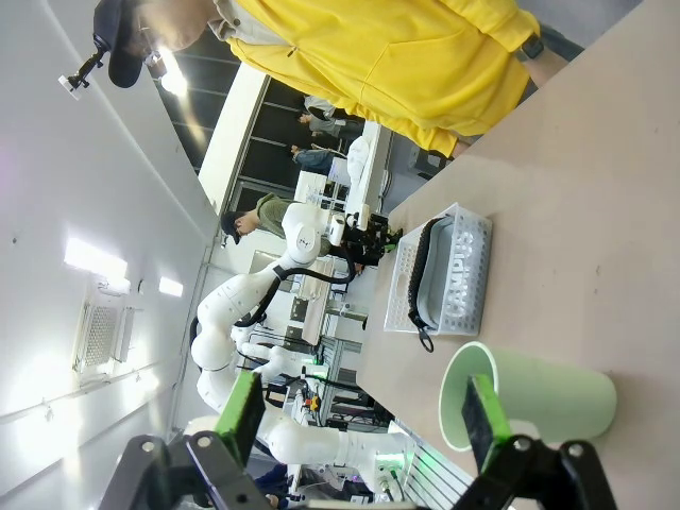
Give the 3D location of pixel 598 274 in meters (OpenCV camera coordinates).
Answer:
(0.274, 0.011, 0.345)

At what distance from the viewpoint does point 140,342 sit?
11.848ft

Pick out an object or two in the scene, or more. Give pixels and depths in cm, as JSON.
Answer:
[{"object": "pale green cup", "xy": [537, 402], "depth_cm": 25.1}, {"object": "white basket", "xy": [468, 266], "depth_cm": 58.5}]

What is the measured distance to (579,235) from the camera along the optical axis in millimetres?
388

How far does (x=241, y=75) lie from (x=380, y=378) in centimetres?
604.6

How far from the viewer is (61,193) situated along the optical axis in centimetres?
188.3

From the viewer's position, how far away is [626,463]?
0.238 metres

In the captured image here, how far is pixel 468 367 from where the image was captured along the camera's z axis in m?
0.305

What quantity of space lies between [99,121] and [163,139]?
110.4 centimetres

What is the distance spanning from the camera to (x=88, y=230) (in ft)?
7.537

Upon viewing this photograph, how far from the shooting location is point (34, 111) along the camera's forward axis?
1.424m

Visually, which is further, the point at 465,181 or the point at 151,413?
the point at 151,413

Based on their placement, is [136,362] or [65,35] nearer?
[65,35]

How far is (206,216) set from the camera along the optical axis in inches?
205.65

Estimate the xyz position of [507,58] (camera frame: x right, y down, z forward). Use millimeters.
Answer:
(323, -397, 623)

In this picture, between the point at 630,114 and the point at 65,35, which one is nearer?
the point at 630,114

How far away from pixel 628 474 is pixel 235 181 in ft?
20.252

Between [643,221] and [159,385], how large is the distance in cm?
509.9
